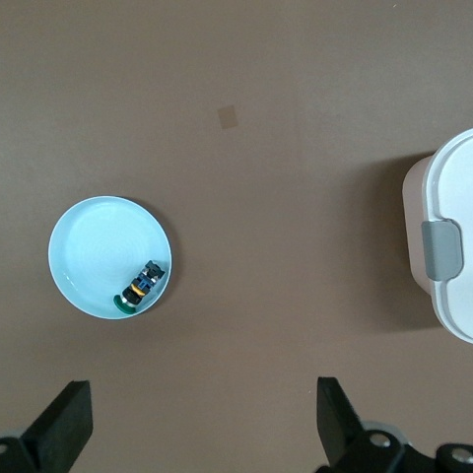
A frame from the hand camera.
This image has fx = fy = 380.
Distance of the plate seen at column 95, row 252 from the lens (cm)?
About 57.8 cm.
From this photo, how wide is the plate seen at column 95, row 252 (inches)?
About 7.4 in.
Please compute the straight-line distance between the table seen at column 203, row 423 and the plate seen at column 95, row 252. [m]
About 0.322 m.
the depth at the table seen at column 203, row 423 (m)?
About 0.612 m.
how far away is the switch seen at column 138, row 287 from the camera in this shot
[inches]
About 21.4 in.
